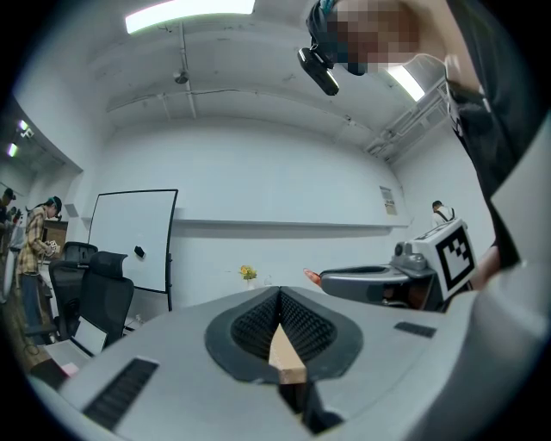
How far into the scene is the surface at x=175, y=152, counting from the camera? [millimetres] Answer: 1244 millimetres
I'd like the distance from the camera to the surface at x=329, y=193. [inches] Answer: 62.2 inches
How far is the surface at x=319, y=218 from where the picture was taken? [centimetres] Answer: 145.1 centimetres
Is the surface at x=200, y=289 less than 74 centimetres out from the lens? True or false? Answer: false
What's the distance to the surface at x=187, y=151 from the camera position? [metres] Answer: 1.283 metres
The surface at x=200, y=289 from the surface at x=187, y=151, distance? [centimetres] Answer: 159.1 centimetres
